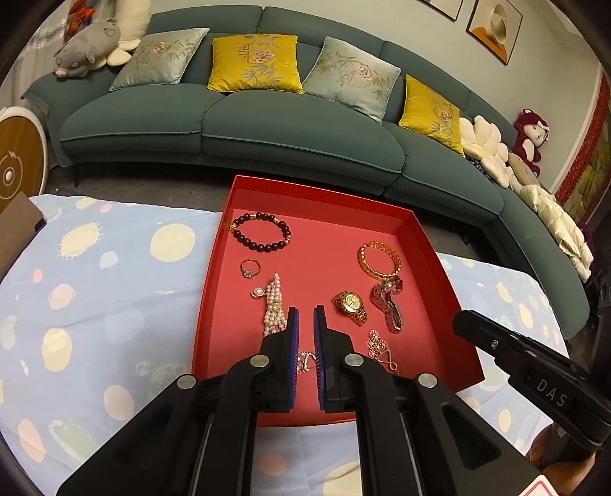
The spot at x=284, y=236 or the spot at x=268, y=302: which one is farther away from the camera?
The spot at x=284, y=236

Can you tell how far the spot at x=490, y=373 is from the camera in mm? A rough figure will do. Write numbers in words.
Two hundred eleven millimetres

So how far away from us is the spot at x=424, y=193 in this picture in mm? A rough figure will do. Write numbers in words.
Eight hundred twenty millimetres

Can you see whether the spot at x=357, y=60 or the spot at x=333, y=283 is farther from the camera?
The spot at x=357, y=60

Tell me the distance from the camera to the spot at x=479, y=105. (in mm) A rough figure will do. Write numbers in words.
One thousand eighty-six millimetres

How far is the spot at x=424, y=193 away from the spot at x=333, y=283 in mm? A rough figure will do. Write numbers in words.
Seven hundred sixty-five millimetres

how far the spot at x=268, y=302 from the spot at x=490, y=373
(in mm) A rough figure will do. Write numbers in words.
Two hundred ninety-five millimetres

